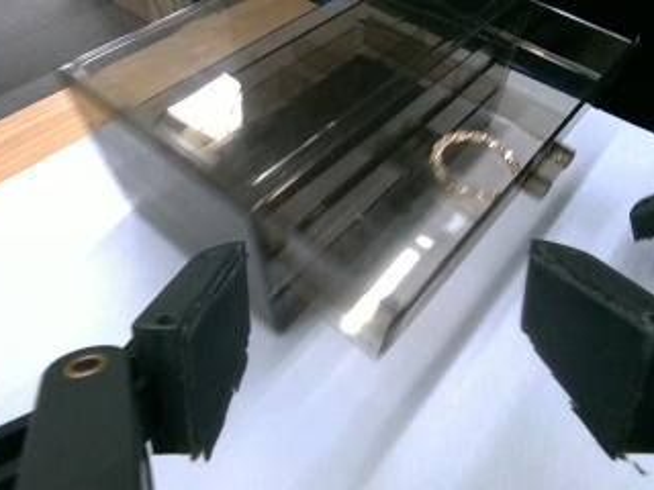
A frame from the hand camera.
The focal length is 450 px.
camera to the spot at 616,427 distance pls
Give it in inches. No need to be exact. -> The camera sees the spot at 616,427 at a depth of 3 in.
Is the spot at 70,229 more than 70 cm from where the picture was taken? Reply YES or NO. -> NO.
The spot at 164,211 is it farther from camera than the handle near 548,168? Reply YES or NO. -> YES.
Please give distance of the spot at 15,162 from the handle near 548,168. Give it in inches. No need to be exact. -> The segment joining the spot at 15,162 and the handle near 548,168 has a length of 15 in.
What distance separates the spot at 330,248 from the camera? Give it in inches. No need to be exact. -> From where the picture was taken, the spot at 330,248 is about 9 in away.
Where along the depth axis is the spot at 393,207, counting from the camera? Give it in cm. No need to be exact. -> Looking through the camera, the spot at 393,207 is about 28 cm away.
